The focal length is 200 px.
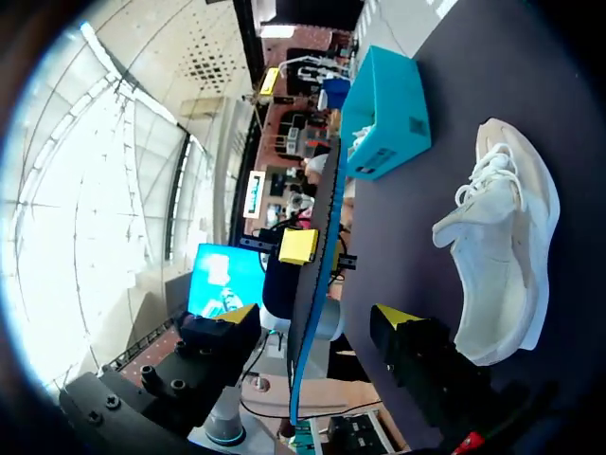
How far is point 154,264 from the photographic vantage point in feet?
13.168

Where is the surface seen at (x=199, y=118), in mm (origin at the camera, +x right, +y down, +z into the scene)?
(-3660, -3574, 4703)

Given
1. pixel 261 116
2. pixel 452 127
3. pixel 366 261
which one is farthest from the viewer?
pixel 261 116

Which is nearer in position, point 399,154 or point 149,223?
point 399,154

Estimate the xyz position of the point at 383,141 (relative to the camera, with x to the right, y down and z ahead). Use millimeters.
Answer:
(148, -202, 392)

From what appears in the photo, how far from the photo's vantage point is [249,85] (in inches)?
195.76

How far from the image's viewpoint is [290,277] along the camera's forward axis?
0.226m

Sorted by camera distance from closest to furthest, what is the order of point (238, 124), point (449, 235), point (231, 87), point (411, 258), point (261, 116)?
1. point (449, 235)
2. point (411, 258)
3. point (231, 87)
4. point (238, 124)
5. point (261, 116)

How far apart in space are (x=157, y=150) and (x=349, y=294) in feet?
19.044

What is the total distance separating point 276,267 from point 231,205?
7.033m

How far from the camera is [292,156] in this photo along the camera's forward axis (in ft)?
21.534

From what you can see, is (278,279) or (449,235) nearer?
(449,235)

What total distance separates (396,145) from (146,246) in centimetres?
565.3

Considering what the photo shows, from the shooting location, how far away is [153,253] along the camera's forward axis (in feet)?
13.117

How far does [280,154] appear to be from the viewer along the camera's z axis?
21.665 feet

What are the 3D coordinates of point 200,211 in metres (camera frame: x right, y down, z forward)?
(-3.649, -0.672, 5.503)

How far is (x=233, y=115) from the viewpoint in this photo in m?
5.085

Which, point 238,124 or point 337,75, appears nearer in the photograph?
point 337,75

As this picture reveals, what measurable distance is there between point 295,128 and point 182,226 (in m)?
4.464

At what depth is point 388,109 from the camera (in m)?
0.339

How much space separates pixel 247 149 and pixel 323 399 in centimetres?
760.9

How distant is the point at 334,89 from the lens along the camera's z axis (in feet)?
9.128

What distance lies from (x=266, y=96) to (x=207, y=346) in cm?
665.3
